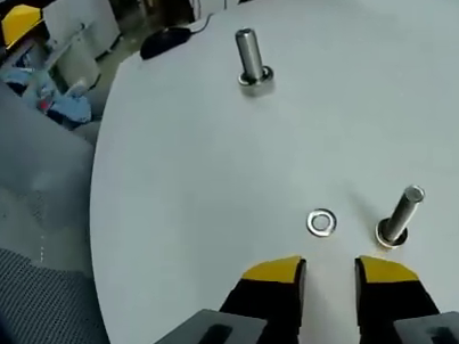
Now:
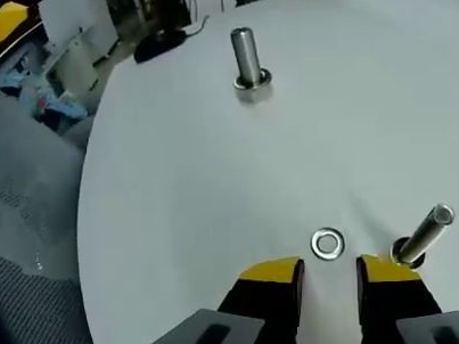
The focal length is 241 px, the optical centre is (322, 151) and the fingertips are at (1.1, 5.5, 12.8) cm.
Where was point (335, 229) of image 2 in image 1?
[329, 210]
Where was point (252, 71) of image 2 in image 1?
[255, 69]
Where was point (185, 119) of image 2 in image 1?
[192, 113]
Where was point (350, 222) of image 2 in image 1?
[343, 207]
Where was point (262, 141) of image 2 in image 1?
[264, 133]
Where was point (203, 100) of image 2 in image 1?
[209, 96]
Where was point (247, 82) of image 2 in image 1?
[251, 79]
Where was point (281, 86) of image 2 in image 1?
[283, 81]
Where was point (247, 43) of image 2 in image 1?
[250, 43]
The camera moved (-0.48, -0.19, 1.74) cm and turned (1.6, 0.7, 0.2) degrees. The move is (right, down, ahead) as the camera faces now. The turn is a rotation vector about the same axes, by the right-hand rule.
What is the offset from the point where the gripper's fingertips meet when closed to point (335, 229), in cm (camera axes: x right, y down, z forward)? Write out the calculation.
Match in image 1: (329, 210)
Lens distortion: too large to triangulate
Estimated depth ~ 13.4 cm
Right of the camera ~ 0.7 cm
Down from the camera ~ 4.5 cm
From the fingertips = (right, down, depth) - fingertips = (0.7, 4.5, 13.4) - (1.1, 5.5, 12.8) = (-0.4, -1.0, 0.6) cm
If I closed now, would that point be between the fingertips? maybe
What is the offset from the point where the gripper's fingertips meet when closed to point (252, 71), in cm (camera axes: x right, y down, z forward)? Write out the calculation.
Match in image 1: (255, 69)
Lens distortion: small
With the camera's turn undone = (255, 69) rotated by (-1.6, -0.7, -0.2) degrees = (252, 76)
Parallax in y = 76 - 71 = 5 px, too small to triangulate
Estimated depth ~ 19.7 cm
Right of the camera ~ -6.2 cm
Down from the camera ~ -7.1 cm
From the fingertips = (right, down, depth) - fingertips = (-6.2, -7.1, 19.7) - (1.1, 5.5, 12.8) = (-7.3, -12.6, 6.9) cm
If I closed now, would that point be between the fingertips? no
